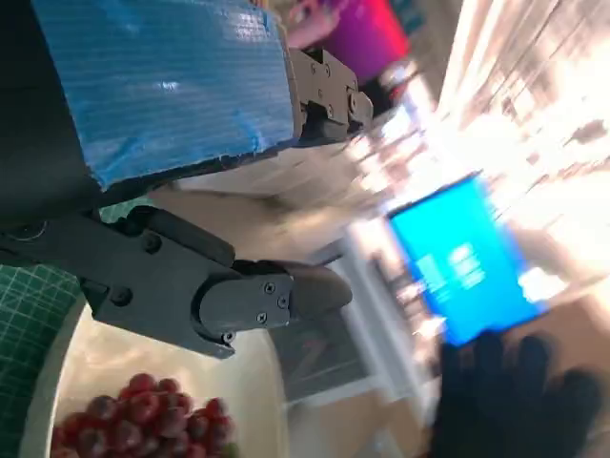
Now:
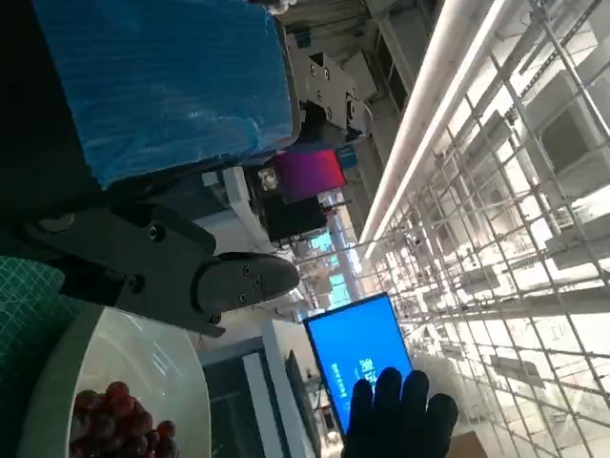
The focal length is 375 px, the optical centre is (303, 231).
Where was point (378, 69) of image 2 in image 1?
out of view
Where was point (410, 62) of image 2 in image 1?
out of view
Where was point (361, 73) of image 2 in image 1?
out of view
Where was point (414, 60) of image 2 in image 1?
out of view
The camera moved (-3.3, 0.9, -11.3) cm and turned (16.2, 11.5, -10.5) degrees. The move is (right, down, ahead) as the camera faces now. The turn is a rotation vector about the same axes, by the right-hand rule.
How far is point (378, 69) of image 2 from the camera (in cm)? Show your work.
Match in image 1: out of view, so can't triangulate
Depth ≈ 577.5 cm
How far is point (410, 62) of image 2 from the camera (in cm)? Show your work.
Match in image 1: out of view, so can't triangulate
Depth ≈ 429.2 cm
